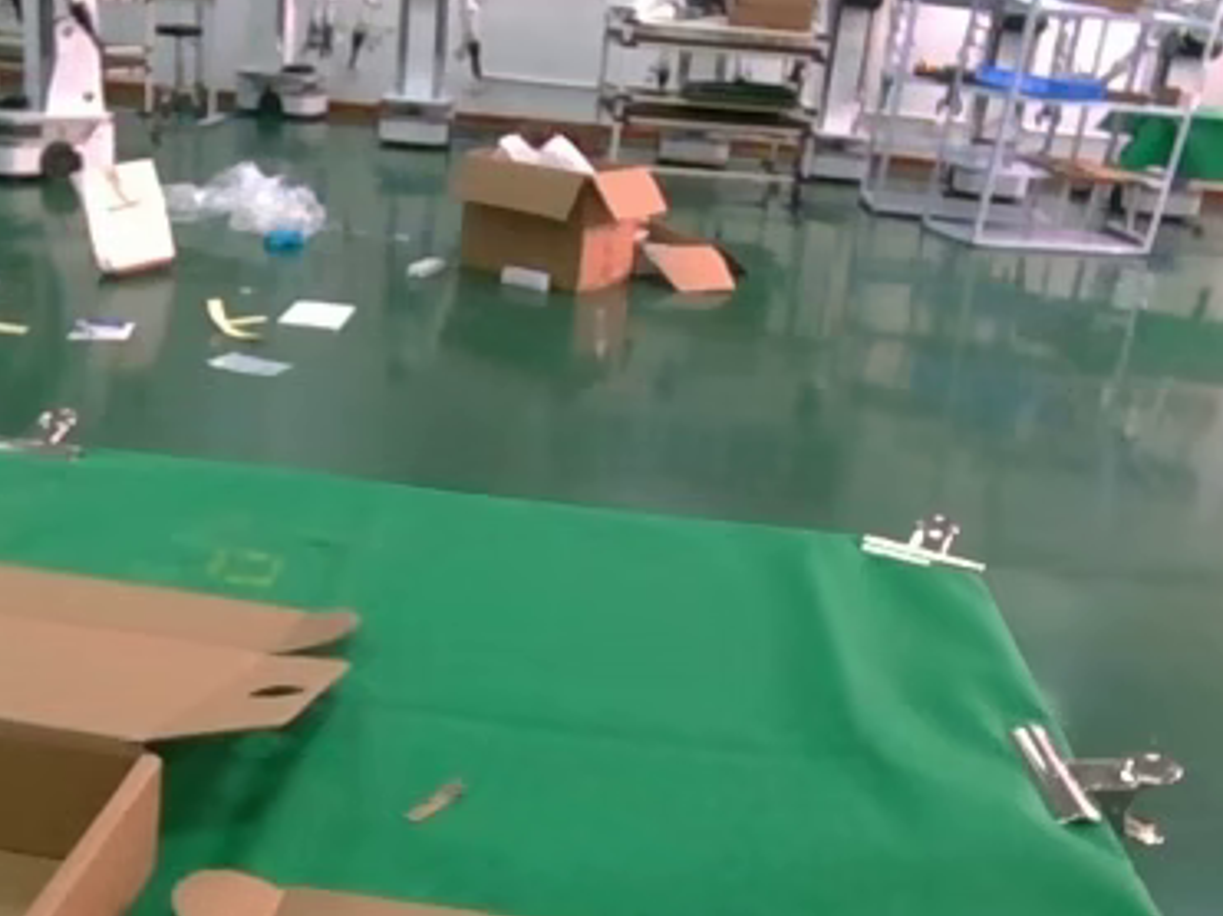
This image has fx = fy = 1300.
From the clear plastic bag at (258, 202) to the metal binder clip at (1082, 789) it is 474.3 centimeters.
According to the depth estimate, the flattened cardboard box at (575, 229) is 430.5 centimeters from the camera.
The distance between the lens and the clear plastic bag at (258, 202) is 505.0 centimeters.
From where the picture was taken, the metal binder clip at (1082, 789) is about 60.1 centimeters away.
